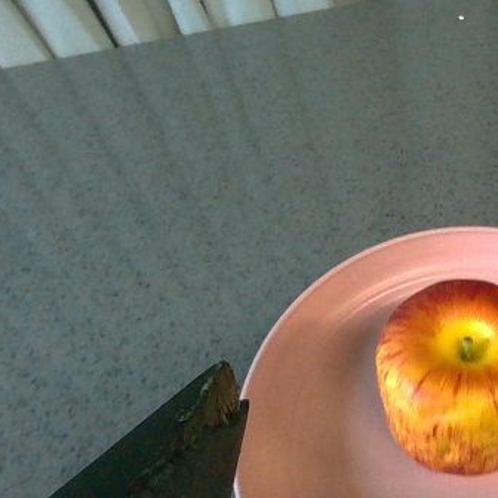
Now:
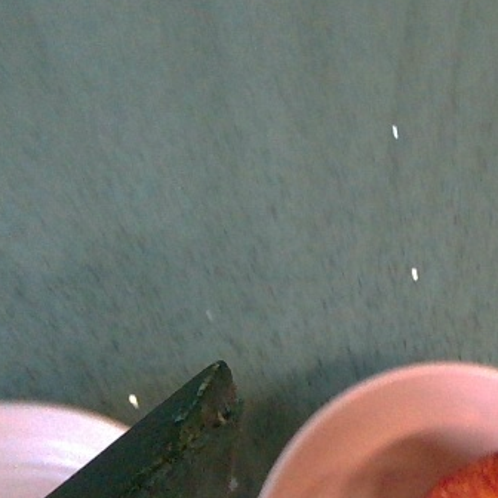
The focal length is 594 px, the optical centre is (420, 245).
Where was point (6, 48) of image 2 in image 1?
[401, 35]
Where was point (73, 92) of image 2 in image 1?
[454, 60]
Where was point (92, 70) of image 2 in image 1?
[464, 45]
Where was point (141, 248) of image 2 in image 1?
out of view
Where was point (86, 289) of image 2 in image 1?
out of view
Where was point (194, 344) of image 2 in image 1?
out of view
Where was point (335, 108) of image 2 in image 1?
out of view
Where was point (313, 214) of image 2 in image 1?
out of view
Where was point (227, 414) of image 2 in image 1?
on the gripper
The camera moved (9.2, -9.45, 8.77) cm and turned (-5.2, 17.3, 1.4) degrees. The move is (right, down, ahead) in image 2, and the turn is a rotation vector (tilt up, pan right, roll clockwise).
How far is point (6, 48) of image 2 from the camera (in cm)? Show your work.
Match in image 1: (401, 35)
Lens distortion: too large to triangulate
Depth ≈ 36.2 cm
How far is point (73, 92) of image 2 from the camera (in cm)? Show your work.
Match in image 1: (454, 60)
Lens distortion: small
Without the rotation = (454, 60) rotated by (5.2, -17.3, -1.4) degrees = (264, -7)
Shift in x = 264 - 73 = 191 px
Pixels from centre = 264 - 420 = -156 px
Depth = (focal length · move right - pixels from centre · move ahead) / shift = (594 · 9.2 - (-156) · 8.77) / 191 = (5464.8 - (-1368.12)) / 191 = 6832.92 / 191 = 35.8 cm
